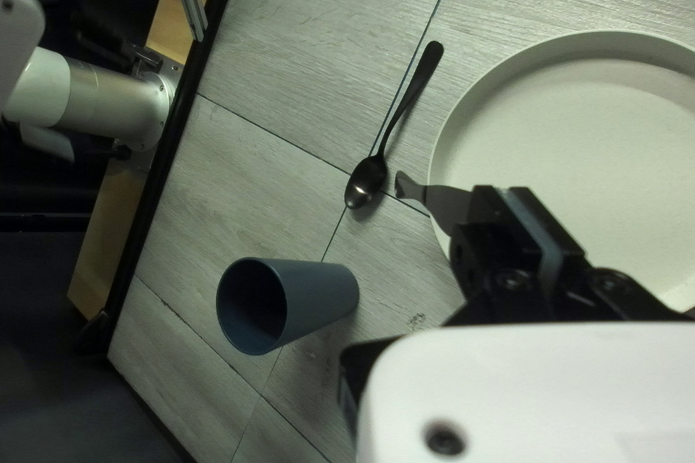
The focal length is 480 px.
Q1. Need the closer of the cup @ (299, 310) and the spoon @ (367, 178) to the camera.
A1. the cup

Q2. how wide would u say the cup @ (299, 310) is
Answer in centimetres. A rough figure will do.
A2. 8 cm

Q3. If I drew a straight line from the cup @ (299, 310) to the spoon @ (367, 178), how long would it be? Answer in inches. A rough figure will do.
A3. 7 in

